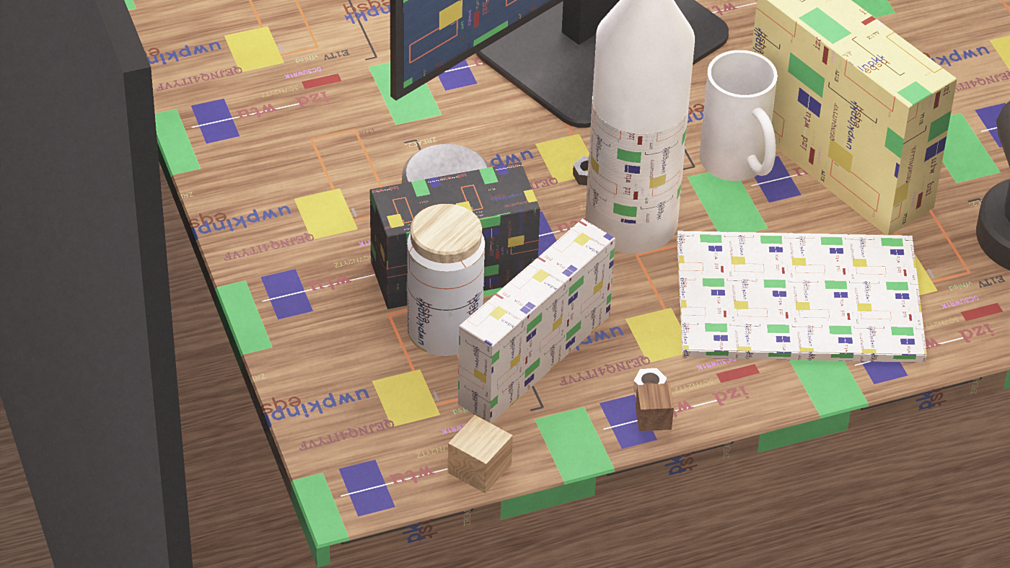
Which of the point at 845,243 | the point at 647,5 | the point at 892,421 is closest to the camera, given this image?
the point at 647,5

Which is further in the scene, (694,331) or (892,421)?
(892,421)

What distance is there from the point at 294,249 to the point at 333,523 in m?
0.332

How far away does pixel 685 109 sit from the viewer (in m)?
2.724

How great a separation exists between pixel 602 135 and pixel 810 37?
22.4 centimetres

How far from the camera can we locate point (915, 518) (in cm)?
368.7

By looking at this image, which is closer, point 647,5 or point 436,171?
point 647,5

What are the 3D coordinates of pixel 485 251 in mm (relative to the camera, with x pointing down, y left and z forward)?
(-29, 17, 2748)

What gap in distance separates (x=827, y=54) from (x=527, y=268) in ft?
1.195

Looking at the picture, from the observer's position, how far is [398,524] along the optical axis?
259.4 cm

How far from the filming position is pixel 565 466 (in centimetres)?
264.3

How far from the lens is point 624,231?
280.4 cm

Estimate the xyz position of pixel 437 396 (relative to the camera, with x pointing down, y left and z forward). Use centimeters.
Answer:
(10.0, 6.0, 269.6)

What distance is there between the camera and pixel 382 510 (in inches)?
102.51

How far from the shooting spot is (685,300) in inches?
109.05

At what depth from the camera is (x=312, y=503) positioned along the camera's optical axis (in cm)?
260.7

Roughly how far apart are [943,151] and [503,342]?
494 millimetres
